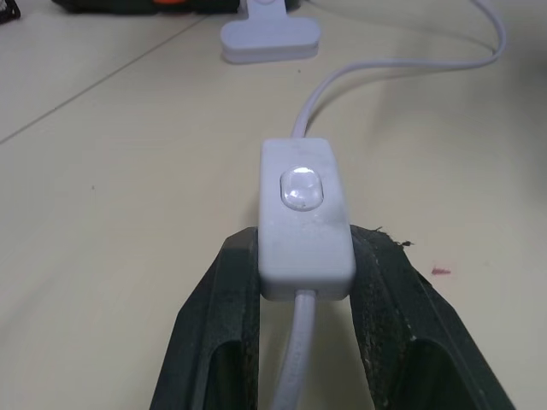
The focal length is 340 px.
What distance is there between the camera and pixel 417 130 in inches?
7.13

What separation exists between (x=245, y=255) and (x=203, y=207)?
0.264 feet

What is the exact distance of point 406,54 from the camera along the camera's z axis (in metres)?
0.24

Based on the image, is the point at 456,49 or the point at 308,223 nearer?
the point at 308,223

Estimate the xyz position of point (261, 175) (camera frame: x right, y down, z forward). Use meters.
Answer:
(-0.003, -0.009, 0.097)

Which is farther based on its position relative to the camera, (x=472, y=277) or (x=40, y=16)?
(x=40, y=16)

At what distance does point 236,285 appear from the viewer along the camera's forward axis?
6.7cm

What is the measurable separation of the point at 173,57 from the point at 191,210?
164 mm

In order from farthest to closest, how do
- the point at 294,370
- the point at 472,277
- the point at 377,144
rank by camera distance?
1. the point at 377,144
2. the point at 472,277
3. the point at 294,370

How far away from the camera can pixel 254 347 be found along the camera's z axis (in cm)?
6.9

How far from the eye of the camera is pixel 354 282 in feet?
0.26

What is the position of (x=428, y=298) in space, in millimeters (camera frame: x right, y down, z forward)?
(29, 18, 64)

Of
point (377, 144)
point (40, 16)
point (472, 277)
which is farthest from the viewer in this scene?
point (40, 16)

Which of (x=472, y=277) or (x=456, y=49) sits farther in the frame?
(x=456, y=49)

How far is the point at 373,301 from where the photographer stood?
2.72 inches

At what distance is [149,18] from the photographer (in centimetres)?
31.4

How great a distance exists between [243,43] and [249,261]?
0.21 meters

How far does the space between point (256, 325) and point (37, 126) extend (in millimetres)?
206

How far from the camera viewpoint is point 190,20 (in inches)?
12.06

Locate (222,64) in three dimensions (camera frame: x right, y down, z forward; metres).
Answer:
(-0.038, -0.105, 0.248)

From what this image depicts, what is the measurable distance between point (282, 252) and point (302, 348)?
22 millimetres

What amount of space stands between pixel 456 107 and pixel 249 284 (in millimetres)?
185

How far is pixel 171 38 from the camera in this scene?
281mm
